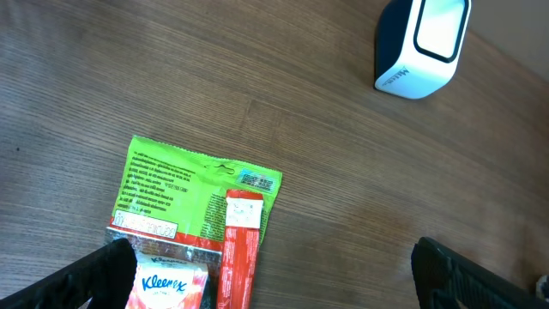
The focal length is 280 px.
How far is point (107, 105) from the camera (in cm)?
24.5
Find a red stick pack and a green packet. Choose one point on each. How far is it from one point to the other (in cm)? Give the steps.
Red stick pack: at (244, 202), depth ≈ 24.6 cm
Green packet: at (170, 205), depth ≈ 22.8 cm
Offset in the image plane ≈ 5.9 cm
Depth offset = 24.6 − 22.8 = 1.8 cm
Total distance = √(offset in the image plane² + depth offset²) = √(5.9² + 1.8²) = 6.2 cm
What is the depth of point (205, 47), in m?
0.289
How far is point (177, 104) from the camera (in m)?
0.268
